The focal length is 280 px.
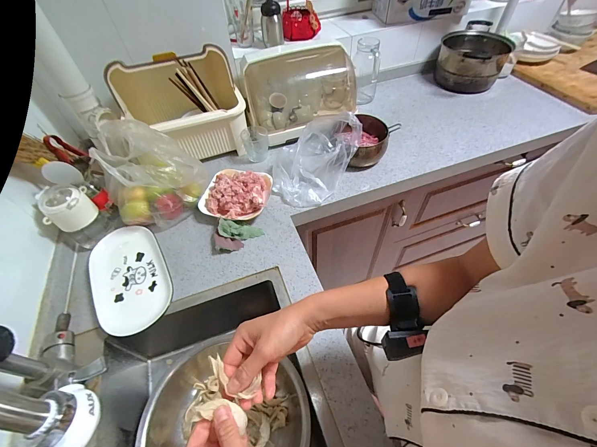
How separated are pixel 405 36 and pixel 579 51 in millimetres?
798

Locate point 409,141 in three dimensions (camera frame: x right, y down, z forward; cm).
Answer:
(35.6, -26.4, 89.4)

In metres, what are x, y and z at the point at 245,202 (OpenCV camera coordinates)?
(-0.135, -0.054, 0.707)

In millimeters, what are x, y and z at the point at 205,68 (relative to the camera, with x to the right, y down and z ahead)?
(-258, -433, 779)

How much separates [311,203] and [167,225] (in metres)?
0.375

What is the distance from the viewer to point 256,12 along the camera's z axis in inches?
35.53

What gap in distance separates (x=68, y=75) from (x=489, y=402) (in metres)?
1.022

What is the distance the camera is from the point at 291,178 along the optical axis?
787mm

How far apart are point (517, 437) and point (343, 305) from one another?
19.5cm

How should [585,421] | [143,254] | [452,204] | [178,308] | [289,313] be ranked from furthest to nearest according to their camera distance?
1. [452,204]
2. [143,254]
3. [178,308]
4. [289,313]
5. [585,421]

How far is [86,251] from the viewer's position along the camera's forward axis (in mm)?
692

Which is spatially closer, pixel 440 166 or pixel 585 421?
pixel 585 421

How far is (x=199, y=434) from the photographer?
0.314m

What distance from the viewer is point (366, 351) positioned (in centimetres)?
57.7

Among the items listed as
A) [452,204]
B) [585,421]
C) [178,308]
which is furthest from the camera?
[452,204]

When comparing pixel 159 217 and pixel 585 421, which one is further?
pixel 159 217

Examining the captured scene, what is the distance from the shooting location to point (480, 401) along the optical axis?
21.5 centimetres

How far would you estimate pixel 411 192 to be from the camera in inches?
34.22

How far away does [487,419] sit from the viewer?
8.19 inches

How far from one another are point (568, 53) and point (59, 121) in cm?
190.8

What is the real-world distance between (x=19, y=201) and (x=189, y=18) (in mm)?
702

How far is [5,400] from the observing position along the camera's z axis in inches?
8.85

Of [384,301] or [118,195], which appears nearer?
[384,301]
